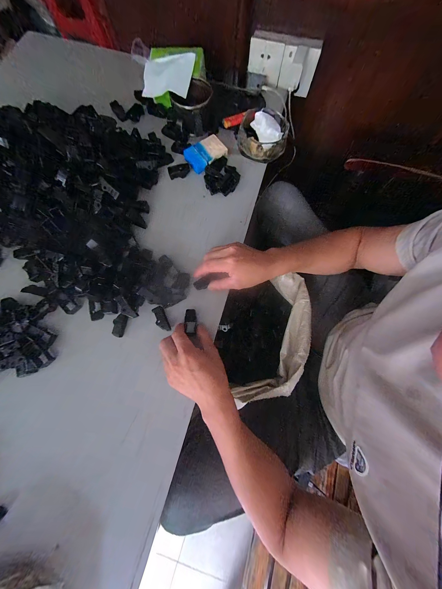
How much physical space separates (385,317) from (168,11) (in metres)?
0.821

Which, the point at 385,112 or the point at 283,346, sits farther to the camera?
the point at 385,112

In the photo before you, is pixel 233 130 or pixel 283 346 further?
pixel 233 130

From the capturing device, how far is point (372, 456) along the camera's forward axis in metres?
0.232

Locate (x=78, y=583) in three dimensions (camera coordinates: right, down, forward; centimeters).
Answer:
(-19.6, 39.8, 26.1)

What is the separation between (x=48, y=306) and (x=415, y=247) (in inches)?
24.71

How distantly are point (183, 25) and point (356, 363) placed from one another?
2.820 ft

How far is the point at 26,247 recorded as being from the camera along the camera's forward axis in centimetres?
37.6

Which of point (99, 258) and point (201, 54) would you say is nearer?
point (99, 258)

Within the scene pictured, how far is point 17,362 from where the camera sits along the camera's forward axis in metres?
0.331

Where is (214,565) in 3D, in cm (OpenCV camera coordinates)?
(-2.3, 101.1, 70.7)

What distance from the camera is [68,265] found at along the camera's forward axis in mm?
360

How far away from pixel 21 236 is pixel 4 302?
0.428 feet

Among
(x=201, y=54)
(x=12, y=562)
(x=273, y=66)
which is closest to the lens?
(x=12, y=562)

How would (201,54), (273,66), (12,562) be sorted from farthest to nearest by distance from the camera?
(273,66) → (201,54) → (12,562)

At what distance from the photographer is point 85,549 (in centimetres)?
27.9

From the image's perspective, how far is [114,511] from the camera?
1.044 feet

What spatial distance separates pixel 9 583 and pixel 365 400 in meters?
0.544

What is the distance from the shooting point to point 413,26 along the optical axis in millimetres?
370

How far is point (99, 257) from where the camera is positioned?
0.363m

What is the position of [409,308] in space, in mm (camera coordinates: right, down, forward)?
(252, 19, 253)

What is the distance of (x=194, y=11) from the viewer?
439 mm

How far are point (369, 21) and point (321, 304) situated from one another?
582mm
